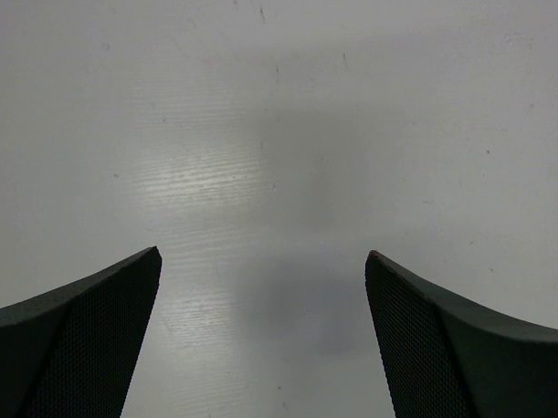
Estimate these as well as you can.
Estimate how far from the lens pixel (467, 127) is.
approx. 33.9cm
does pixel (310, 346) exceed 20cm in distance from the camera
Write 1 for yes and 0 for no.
1
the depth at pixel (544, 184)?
approx. 34.4cm
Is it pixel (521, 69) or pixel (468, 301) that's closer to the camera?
pixel (468, 301)
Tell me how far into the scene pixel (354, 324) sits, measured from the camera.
approx. 32.7cm
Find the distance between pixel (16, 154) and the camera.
approx. 30.8cm
